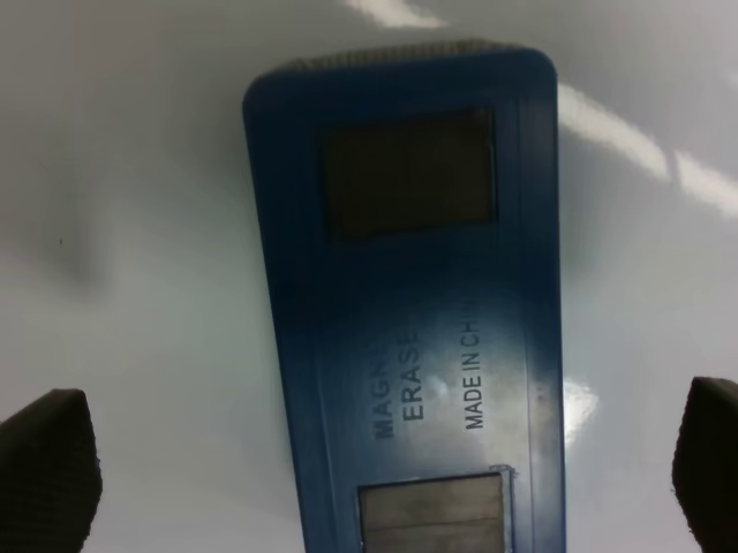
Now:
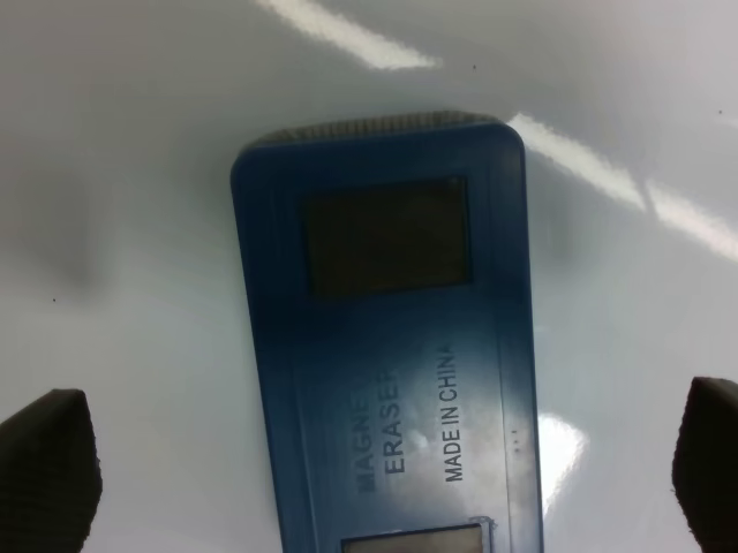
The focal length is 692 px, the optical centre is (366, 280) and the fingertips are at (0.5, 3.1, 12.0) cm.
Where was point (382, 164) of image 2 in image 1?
[404, 92]
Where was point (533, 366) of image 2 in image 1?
[559, 313]
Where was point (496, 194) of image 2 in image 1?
[525, 126]
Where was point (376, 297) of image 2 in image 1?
[396, 238]
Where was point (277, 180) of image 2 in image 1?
[291, 109]
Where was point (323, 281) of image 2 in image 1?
[341, 222]
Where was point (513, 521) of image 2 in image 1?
[535, 470]
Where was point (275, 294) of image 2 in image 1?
[290, 236]
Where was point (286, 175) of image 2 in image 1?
[301, 104]
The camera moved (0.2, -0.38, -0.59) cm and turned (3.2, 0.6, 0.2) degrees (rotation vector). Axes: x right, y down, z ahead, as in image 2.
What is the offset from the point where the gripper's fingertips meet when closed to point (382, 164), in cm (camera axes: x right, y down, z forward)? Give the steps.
Same point in image 1: (404, 92)
Lens distortion: small
Corrected for the turn = (404, 92) rotated by (-3.2, -0.6, -0.2) degrees = (396, 133)
Parallax in y = 133 - 164 = -31 px
Pixels from centre = 133 - 280 = -147 px
Depth = (focal length * move down - pixels from centre * move ahead) / parallax = (692 * (-0.38) - (-147) * (-0.59)) / (-31) = (-262.96 - 86.73) / (-31) = -349.69 / (-31) = 11.3 cm
Right of the camera = (x - centre x) * depth / focal length = (382 - 366) * 11.3 / 692 = 0.3 cm
Down from the camera = (y - centre y) * depth / focal length = (164 - 280) * 11.3 / 692 = -1.9 cm
Offset = (right, down, depth) - fingertips = (0.3, -1.9, 11.3) - (0.5, 3.1, 12.0) = (-0.2, -5.0, -0.7) cm
Between the fingers? no
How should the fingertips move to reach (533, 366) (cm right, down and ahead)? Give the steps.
Same point in image 1: (559, 313)
Lens distortion: small
Corrected for the turn = (559, 313) rotated by (-3.2, -0.6, -0.2) degrees = (552, 351)
Parallax in x = 552 - 533 = 19 px
Pixels from centre = 552 - 366 = 186 px
Depth = (focal length * move right - pixels from centre * move ahead) / parallax = (692 * 0.2 - 186 * (-0.59)) / 19 = (138.4 - (-109.74)) / 19 = 248.14 / 19 = 13.1 cm
Right of the camera = (x - centre x) * depth / focal length = (533 - 366) * 13.1 / 692 = 3.2 cm
Down from the camera = (y - centre y) * depth / focal length = (366 - 280) * 13.1 / 692 = 1.6 cm
Offset = (right, down, depth) - fingertips = (3.2, 1.6, 13.1) - (0.5, 3.1, 12.0) = (2.7, -1.5, 1.1) cm
Between the fingers? no
